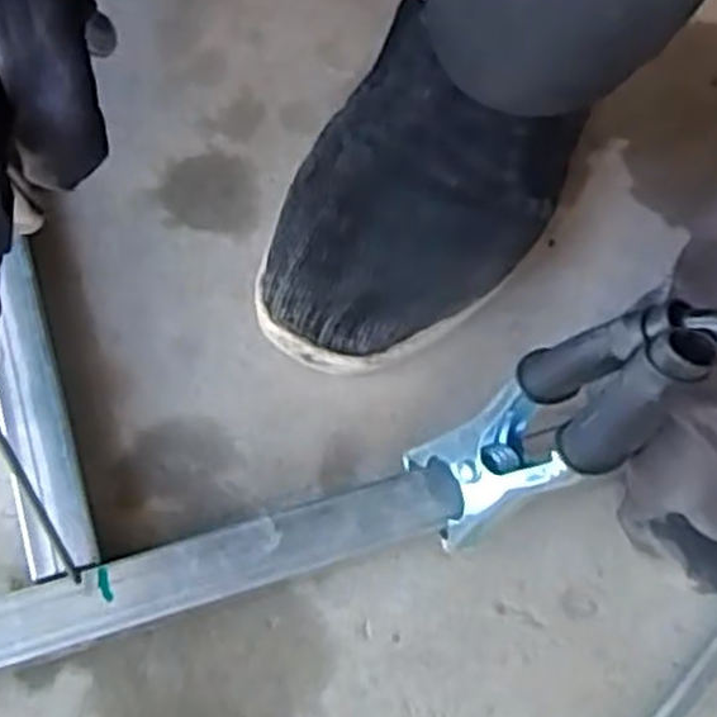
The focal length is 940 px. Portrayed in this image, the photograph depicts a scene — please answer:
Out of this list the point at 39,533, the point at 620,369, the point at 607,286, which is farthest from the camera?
the point at 607,286

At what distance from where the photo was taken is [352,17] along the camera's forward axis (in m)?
0.473

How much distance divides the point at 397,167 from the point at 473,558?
6.34 inches

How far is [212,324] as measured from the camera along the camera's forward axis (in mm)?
407

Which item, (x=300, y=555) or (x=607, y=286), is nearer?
(x=300, y=555)

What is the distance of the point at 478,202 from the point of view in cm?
39.3

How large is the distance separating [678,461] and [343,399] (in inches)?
5.28

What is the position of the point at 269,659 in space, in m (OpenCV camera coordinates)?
(-0.035, 0.115, 0.369)

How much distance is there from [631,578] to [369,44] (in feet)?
0.906

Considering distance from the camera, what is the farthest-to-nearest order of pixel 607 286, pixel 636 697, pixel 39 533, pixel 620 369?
pixel 607 286 > pixel 636 697 > pixel 39 533 > pixel 620 369

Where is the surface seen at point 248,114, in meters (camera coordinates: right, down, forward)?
(-0.054, -0.119, 0.446)

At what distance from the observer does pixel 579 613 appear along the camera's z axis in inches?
15.41

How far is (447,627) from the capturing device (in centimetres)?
38.5

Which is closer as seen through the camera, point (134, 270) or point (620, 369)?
point (620, 369)

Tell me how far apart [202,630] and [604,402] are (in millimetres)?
188

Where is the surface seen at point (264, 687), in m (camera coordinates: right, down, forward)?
(-0.037, 0.125, 0.366)

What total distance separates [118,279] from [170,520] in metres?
0.108

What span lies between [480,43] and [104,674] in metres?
0.272

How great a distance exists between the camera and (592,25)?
0.280 metres

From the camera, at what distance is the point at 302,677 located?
36.9cm

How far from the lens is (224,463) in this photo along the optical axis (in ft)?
1.278

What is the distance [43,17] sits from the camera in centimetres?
27.9

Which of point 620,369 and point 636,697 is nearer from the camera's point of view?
point 620,369
